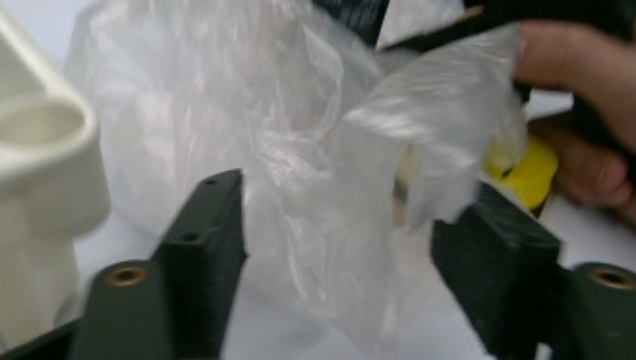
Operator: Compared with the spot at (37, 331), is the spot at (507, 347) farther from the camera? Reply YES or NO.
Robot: NO
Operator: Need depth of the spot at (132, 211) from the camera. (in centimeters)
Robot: 16.0 centimetres.
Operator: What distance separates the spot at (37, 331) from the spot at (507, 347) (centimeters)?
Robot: They're about 11.5 centimetres apart.
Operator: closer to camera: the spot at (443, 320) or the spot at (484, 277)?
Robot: The spot at (484, 277).
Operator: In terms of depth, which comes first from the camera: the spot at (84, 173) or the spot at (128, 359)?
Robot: The spot at (128, 359) is nearer.
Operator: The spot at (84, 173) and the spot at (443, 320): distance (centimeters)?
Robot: My estimate is 13.1 centimetres.
